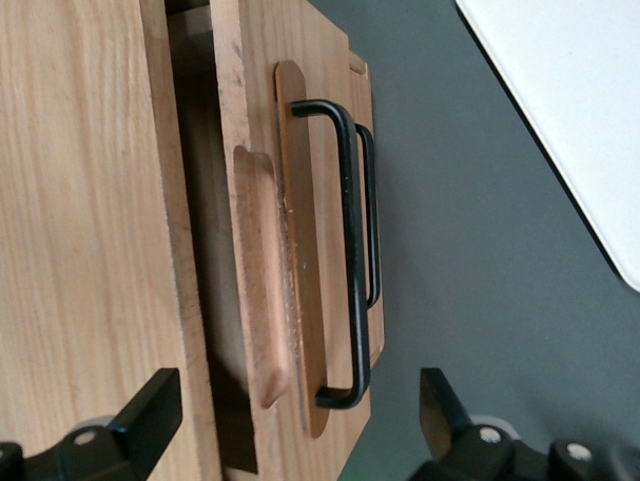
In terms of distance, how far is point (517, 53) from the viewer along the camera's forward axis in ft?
1.318

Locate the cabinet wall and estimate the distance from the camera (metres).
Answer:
[74, 225], 0.221 metres

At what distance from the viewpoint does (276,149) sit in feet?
0.649

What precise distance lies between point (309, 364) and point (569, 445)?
144 mm

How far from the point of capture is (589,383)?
0.431 metres

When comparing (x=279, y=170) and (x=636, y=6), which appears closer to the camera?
(x=279, y=170)

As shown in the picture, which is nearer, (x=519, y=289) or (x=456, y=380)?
(x=519, y=289)

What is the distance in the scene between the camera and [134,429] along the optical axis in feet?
0.357

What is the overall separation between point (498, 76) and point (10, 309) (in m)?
0.464

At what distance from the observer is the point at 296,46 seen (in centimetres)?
22.1

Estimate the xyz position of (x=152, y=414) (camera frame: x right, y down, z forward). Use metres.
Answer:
(-0.049, 0.051, 0.119)

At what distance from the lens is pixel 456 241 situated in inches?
18.16

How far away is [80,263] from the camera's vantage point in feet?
0.733

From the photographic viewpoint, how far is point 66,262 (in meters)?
0.228

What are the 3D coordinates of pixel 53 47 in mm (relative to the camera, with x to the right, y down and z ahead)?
(-137, -99, 206)

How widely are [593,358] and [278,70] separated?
0.437m

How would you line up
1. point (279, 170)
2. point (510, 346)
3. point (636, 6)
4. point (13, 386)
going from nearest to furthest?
1. point (279, 170)
2. point (13, 386)
3. point (636, 6)
4. point (510, 346)

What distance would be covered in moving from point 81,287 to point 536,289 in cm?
42.3
